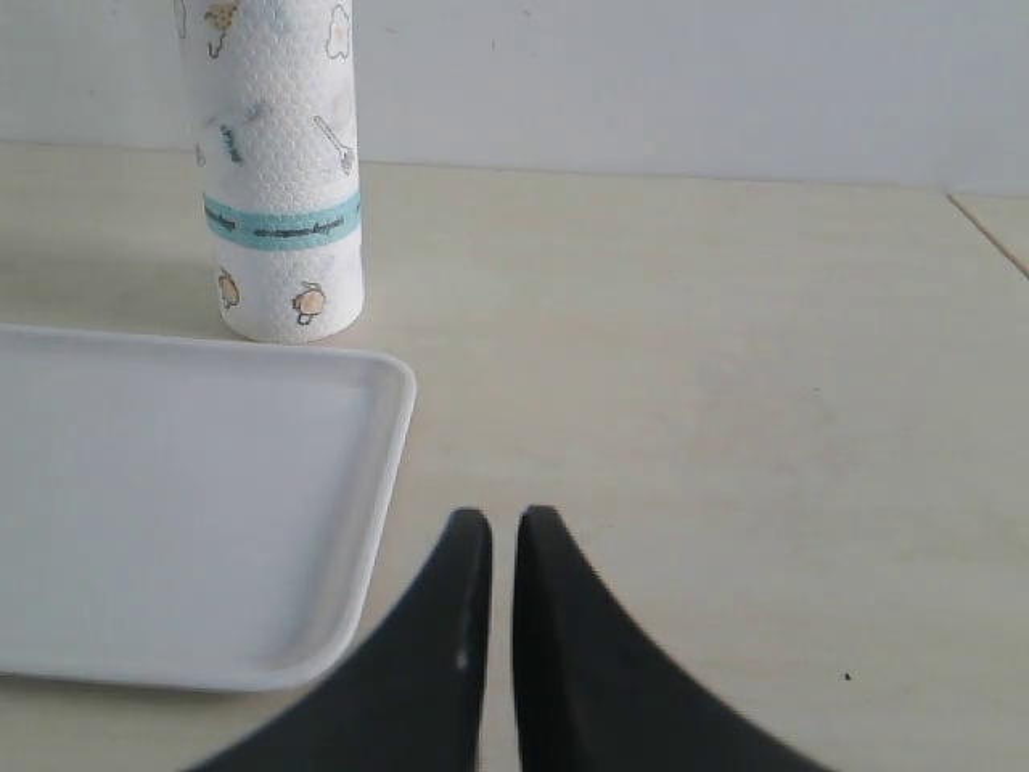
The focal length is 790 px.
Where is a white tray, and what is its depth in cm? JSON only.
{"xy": [198, 486], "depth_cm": 35.5}
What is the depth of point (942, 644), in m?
0.305
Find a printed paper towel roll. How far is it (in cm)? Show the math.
Pixel: (269, 63)
Edge pixels: (203, 173), (358, 165)
Size in pixels = sqrt((358 - 203)^2 + (173 - 165)^2) = 155 px
Real size ≈ 7.6 cm
Depth = focal length * real size / size in pixels = 790 * 7.6 / 155 = 38.7 cm
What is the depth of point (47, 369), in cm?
41.8
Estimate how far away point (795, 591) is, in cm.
32.3
